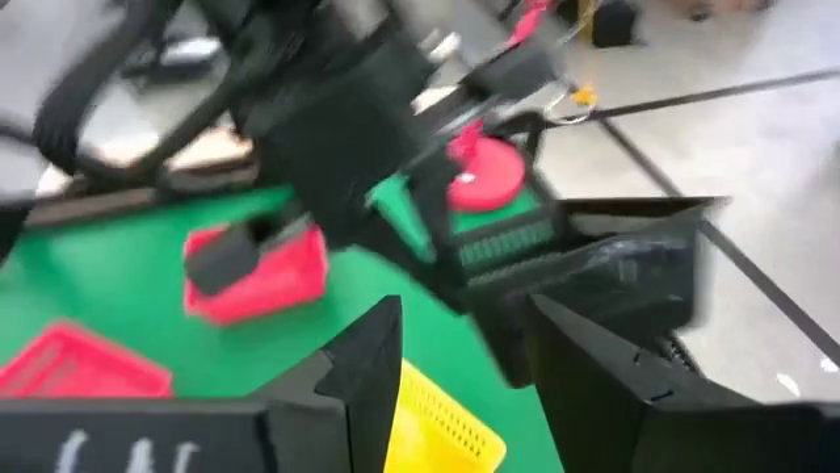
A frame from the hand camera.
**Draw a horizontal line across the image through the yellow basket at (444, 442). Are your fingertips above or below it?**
In the image, the fingertips are above the yellow basket at (444, 442).

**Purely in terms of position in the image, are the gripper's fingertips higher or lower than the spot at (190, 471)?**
The gripper's fingertips are higher in the image.

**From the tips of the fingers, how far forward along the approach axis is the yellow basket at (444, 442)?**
Looks like 19.9 cm.

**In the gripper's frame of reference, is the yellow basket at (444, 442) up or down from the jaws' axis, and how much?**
You'd move 25.2 cm down.

